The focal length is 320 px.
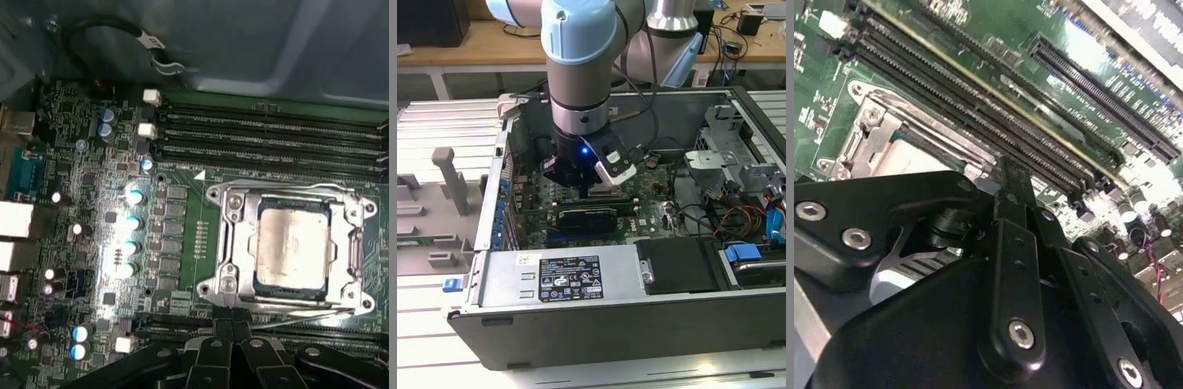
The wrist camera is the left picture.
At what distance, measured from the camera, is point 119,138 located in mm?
201

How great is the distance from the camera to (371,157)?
191 millimetres

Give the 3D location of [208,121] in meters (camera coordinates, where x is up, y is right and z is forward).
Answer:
(0.045, 0.009, 0.198)

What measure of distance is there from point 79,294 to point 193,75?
14.4cm

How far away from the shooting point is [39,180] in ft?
0.644

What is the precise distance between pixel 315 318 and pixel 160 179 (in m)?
0.122

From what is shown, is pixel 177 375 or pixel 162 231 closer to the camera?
pixel 177 375

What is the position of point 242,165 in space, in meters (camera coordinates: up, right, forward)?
(0.018, 0.029, 0.195)

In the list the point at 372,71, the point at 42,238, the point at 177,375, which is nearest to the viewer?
the point at 177,375

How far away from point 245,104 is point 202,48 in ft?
0.158

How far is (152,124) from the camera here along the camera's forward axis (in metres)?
0.182

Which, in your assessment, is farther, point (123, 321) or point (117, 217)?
point (117, 217)

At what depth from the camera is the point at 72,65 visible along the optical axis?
0.188m

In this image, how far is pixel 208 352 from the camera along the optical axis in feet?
0.353

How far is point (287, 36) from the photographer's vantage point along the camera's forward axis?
14.9 cm

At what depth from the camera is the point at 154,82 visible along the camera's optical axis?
203 mm

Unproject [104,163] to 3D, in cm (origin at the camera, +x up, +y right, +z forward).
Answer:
(1.8, -5.4, 19.9)

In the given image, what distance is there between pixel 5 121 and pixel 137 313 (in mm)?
127

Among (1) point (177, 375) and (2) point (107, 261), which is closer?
(1) point (177, 375)

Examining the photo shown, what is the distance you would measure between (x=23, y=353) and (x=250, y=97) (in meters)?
0.202

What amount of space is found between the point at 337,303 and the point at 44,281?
0.168 metres

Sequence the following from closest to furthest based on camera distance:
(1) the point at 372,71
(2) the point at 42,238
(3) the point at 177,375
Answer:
(3) the point at 177,375
(1) the point at 372,71
(2) the point at 42,238

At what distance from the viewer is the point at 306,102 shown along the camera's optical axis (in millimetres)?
203
